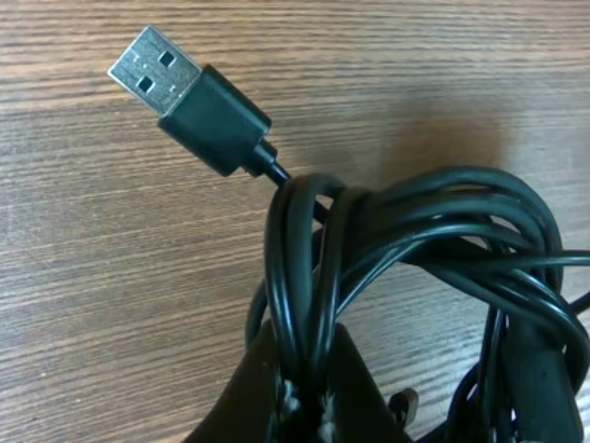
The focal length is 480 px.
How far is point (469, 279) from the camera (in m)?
0.11
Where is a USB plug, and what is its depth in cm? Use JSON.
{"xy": [211, 118], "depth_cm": 9.3}
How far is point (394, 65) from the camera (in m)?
0.21
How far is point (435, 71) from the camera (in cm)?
21.5
